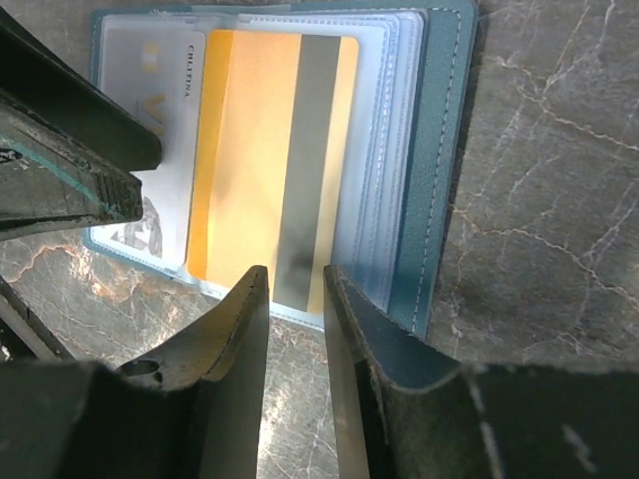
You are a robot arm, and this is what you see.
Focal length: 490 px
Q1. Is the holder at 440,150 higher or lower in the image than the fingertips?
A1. The holder at 440,150 is higher in the image.

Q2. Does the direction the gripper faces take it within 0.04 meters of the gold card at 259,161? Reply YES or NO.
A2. YES

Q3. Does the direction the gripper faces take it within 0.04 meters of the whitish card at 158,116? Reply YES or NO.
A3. NO

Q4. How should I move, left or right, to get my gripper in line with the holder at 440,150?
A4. The holder at 440,150? right.

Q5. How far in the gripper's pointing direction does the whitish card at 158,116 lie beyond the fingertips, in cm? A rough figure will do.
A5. About 6 centimeters along the axis.

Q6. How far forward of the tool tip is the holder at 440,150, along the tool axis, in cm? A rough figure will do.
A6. 2 centimeters more.

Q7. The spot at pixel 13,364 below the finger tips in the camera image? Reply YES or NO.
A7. YES.

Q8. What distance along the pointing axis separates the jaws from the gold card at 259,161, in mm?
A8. The gold card at 259,161 is 35 millimeters ahead.

